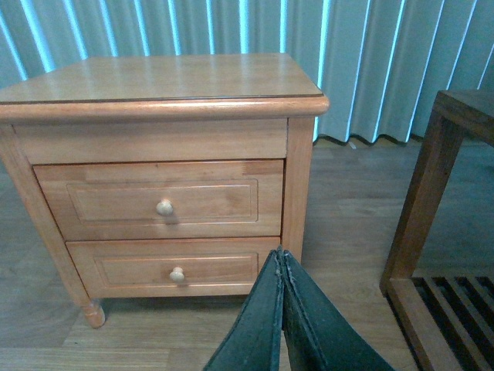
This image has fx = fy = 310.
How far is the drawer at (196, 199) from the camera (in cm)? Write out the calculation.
Real size ≈ 36.9 cm
Opposite edges: (49, 203), (281, 197)
Size in pixels = √((281 − 49)² + (203 − 197)²) = 232 px
Depth = focal length × real size ÷ size in pixels = 310 × 36.9 ÷ 232 = 49.3 cm
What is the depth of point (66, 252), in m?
0.53
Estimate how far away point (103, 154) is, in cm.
44.1
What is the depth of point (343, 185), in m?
1.13
